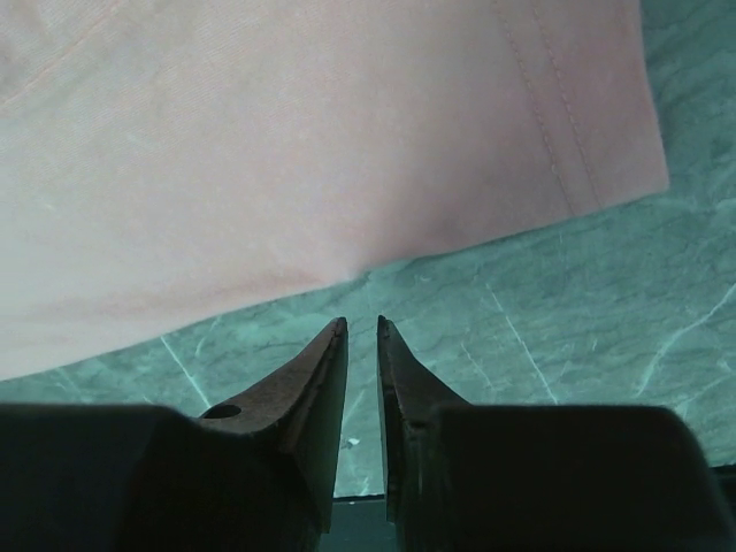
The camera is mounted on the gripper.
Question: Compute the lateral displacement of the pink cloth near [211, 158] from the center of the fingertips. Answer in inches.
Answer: I'd say 1.9 inches to the left.

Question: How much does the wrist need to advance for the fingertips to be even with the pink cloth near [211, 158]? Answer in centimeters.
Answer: The pink cloth near [211, 158] is 3.7 centimeters ahead.

